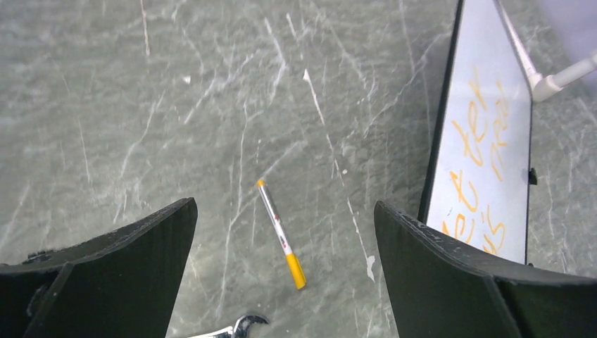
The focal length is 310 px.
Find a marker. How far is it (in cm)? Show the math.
Position in the image: (266, 196)
Endpoints: (260, 179), (302, 287)
Span in the image = √((302 - 260)² + (287 - 179)²) = 116 px
Physical span ≈ 14.5 cm
Depth = focal length · physical span / span in the image = 310 · 14.5 / 116 = 38.8 cm
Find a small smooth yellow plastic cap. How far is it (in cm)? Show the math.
Position in the image: (291, 258)
Endpoints: (290, 254), (302, 287)
Span in the image = √((302 - 290)² + (287 - 254)²) = 35 px
Physical span ≈ 4.1 cm
Depth = focal length · physical span / span in the image = 310 · 4.1 / 35 = 36.3 cm
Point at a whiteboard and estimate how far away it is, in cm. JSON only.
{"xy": [475, 193], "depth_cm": 30.8}
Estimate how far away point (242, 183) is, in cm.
39.7
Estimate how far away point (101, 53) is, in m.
0.41
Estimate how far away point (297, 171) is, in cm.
42.0
